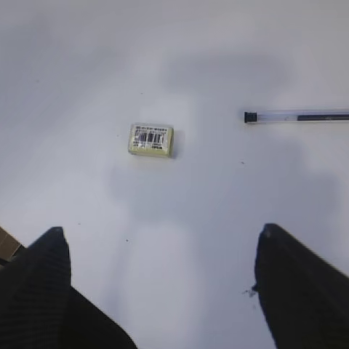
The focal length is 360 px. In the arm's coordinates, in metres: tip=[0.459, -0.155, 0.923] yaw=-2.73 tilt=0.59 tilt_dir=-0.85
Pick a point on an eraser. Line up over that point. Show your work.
Eraser: pixel (151, 140)
Spot straight below the gripper: (195, 219)
Error right in the picture ≈ -0.030 m
Error up in the picture ≈ 0.058 m
Picture right, in the arm's axes = (cos(yaw), sin(yaw)) = (cos(-2.73), sin(-2.73)) = (-0.916, -0.400)
Picture up, in the arm's axes = (-sin(yaw), cos(yaw)) = (0.400, -0.916)
Move = error right × picture right + error up × picture up = -0.030 × (-0.916, -0.400) + 0.058 × (0.400, -0.916) = (0.051, -0.041) m
Goal = tip + move = (0.459, -0.155) + (0.051, -0.041) = (0.510, -0.196) m
Length of the move = √(0.051² + (-0.041)²) = 0.065 m
Already lined up (within 0.02 m)? 0.065 ≥ 0.02, so no
